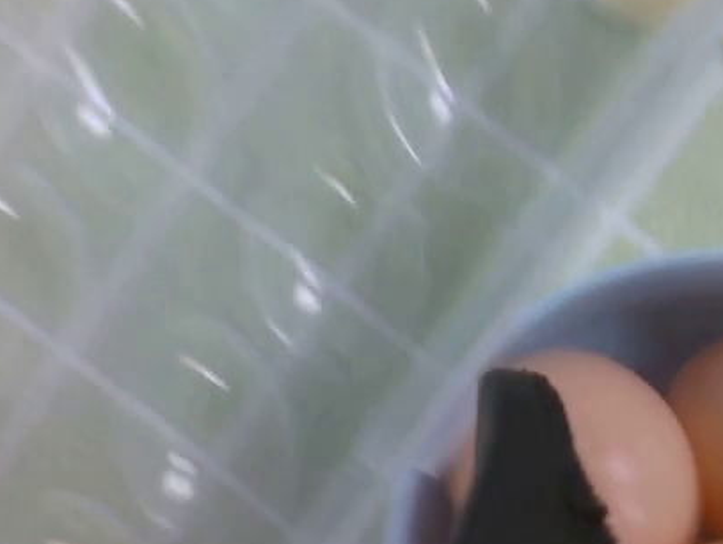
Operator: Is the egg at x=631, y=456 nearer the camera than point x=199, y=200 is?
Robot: Yep
